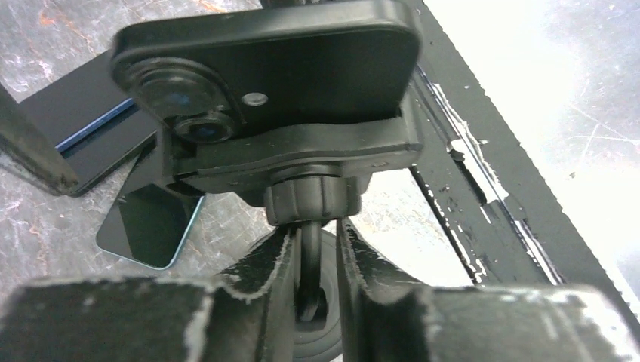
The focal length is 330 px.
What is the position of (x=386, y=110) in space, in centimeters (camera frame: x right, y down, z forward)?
(1.7, -2.0, 9.2)

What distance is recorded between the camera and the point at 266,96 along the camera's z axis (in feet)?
0.27

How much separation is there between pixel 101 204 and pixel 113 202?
10 millimetres

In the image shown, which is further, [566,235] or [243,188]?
[566,235]

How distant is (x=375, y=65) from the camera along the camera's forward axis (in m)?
0.07

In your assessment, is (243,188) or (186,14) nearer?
(243,188)

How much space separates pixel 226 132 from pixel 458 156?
28.0 cm

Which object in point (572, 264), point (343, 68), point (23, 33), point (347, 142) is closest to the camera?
point (343, 68)

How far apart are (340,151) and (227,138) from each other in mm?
34

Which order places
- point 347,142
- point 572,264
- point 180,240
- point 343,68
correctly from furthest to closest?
point 572,264
point 180,240
point 347,142
point 343,68

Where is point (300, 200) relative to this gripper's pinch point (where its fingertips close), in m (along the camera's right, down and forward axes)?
(-0.006, -0.013, -0.044)

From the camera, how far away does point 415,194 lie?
12.16 inches

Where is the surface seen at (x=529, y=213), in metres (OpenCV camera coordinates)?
(0.195, 0.030, 0.309)

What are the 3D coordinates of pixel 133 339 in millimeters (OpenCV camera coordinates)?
(-19, 15, 31)

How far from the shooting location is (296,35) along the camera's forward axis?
0.213ft

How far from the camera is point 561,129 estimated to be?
340 millimetres

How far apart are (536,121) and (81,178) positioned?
0.44m

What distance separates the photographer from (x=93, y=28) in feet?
1.08

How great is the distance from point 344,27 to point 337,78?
0.048 ft

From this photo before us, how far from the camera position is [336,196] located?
4.24 inches

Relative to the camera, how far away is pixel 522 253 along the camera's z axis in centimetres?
30.0

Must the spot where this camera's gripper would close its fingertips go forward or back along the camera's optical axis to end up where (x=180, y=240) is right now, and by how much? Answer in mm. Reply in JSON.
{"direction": "forward", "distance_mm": 122}

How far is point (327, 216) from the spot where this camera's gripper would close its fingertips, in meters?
0.04

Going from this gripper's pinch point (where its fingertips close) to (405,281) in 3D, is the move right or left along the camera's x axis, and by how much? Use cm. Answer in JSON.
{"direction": "right", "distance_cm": 2.1}

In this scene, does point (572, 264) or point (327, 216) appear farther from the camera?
point (572, 264)

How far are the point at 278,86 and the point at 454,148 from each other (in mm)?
284

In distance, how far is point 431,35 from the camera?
360 millimetres
